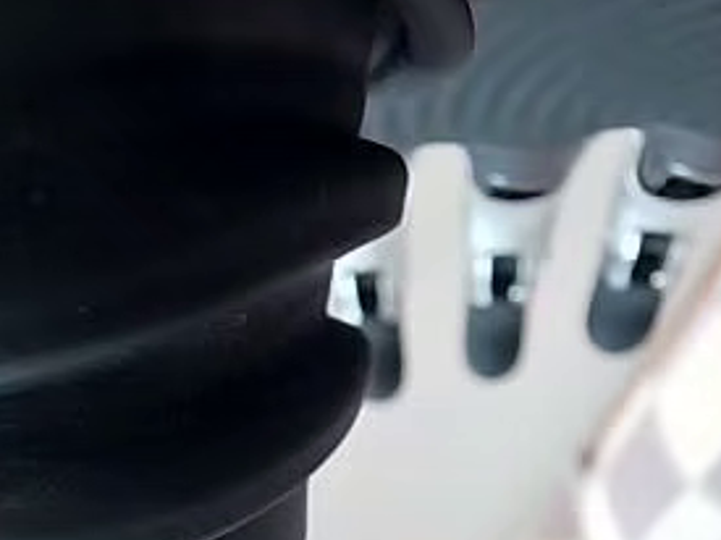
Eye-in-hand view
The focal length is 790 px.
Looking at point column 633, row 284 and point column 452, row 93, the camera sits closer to point column 452, row 93.
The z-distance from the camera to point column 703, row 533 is 62.5 centimetres.
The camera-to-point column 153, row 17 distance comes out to 5.3 centimetres.
